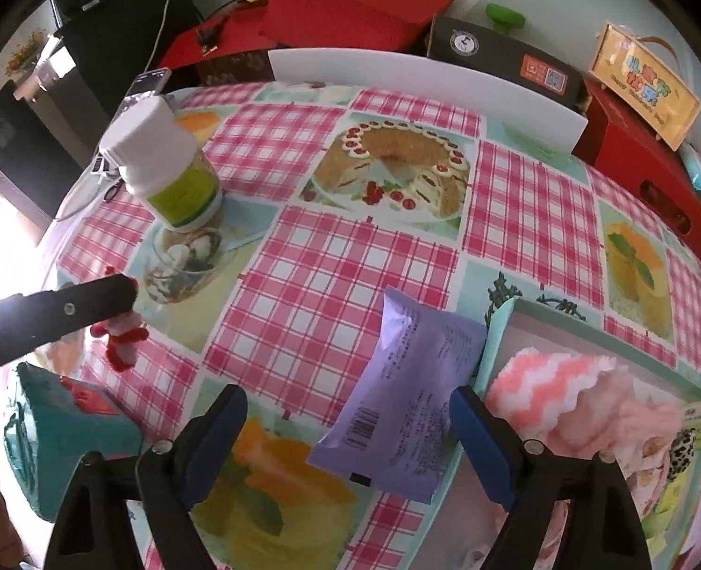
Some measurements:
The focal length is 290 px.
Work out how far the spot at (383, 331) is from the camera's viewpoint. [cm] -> About 14.5 cm
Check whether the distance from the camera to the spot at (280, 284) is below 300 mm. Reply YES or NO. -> YES
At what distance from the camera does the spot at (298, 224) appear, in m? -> About 0.189 m
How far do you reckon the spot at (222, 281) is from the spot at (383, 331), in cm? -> About 10.9 cm
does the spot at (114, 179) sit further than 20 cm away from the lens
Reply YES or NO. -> YES
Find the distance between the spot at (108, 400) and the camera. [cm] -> About 13.6 cm
